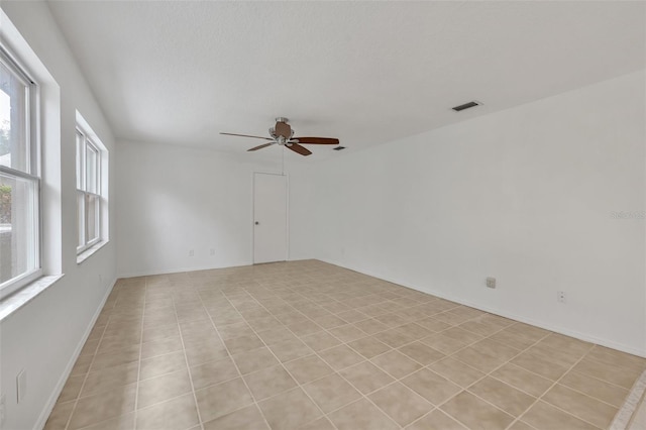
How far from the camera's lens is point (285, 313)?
3.24 m

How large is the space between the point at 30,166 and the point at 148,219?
11.5 feet

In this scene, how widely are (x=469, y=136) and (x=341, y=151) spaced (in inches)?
99.2

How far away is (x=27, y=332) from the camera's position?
1.38 meters

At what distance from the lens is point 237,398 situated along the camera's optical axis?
5.81ft

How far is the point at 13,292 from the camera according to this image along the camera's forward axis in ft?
4.73

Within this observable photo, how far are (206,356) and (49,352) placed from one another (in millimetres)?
981

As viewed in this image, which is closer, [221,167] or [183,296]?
[183,296]

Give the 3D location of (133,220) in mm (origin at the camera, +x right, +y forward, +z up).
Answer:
(-3343, 4828, -98)

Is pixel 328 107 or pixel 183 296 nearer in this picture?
pixel 328 107

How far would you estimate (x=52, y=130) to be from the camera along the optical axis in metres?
1.82

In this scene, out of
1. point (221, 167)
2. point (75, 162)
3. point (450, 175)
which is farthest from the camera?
point (221, 167)

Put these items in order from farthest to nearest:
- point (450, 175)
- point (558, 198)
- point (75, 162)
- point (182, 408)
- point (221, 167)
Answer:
point (221, 167) > point (450, 175) > point (558, 198) > point (75, 162) > point (182, 408)

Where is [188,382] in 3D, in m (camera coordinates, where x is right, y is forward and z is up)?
(-0.95, 1.93, -1.18)

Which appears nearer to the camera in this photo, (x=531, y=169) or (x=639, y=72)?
(x=639, y=72)

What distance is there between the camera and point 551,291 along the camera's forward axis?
286 cm

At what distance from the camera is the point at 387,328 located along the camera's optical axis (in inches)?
113

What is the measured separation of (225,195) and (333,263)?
277 cm

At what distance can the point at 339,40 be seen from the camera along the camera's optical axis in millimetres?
1965

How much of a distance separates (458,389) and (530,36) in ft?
8.17

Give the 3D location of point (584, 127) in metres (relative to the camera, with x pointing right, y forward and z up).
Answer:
(2.54, 2.65, 0.85)

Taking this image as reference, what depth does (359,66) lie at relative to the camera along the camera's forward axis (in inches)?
90.7

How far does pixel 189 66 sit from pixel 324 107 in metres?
1.45
